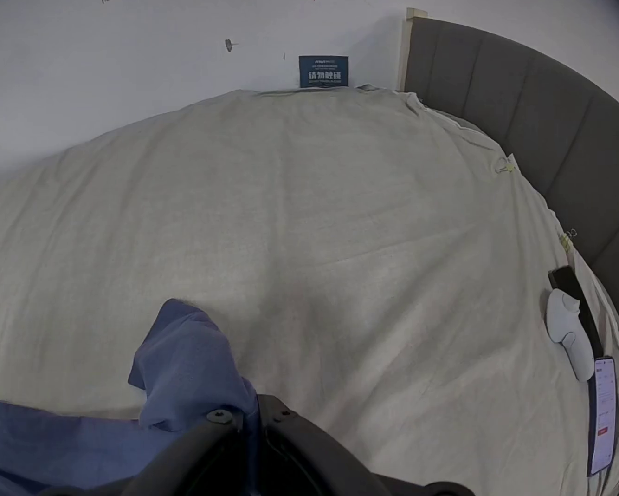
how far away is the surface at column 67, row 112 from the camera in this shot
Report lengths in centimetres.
58.2

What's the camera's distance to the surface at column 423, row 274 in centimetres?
28.1

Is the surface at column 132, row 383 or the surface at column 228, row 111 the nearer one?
surface at column 132, row 383

